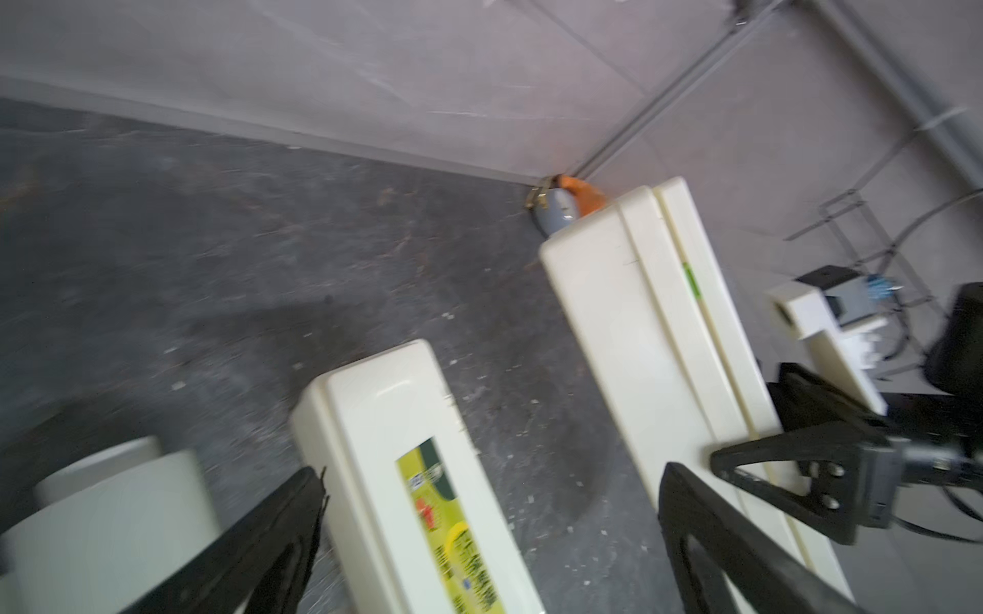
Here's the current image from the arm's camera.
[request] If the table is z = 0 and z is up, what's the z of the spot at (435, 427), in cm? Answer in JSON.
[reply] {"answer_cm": 8.8}
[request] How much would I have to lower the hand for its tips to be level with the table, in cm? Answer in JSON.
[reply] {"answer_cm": 21.8}
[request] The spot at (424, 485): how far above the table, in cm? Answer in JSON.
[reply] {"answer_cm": 8.9}
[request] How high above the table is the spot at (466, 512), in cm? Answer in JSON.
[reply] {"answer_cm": 8.8}
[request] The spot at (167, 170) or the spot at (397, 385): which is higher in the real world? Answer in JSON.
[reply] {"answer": "spot at (397, 385)"}
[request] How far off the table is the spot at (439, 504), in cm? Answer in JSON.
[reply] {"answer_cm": 8.9}
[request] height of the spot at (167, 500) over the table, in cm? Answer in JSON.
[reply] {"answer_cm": 5.3}
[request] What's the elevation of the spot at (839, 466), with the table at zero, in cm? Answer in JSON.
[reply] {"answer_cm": 25.3}
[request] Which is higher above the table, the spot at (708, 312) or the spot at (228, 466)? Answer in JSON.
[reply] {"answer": "spot at (708, 312)"}
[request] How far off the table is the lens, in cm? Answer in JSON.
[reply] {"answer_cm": 30.3}
